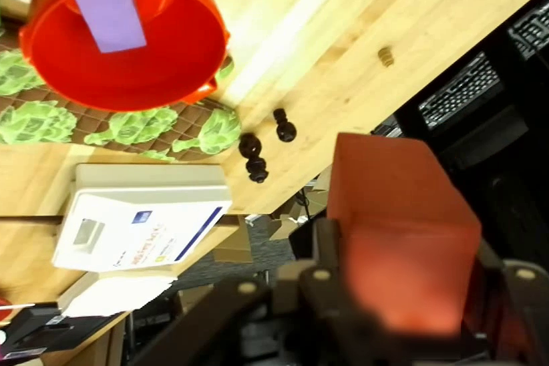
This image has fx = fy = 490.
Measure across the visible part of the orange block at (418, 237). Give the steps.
Real size ≈ 4.1 cm
Edge pixels: (339, 230), (480, 243)
Size in the image = sqrt((480 - 339)^2 + (243 - 230)^2) = 142 px
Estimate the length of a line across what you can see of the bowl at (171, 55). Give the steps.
Real size ≈ 13.4 cm
Edge pixels: (19, 33), (228, 33)
Size in the image = 228 - 19 = 209 px
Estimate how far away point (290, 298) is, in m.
0.123
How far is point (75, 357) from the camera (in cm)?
141.6
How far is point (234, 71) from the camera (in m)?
0.518
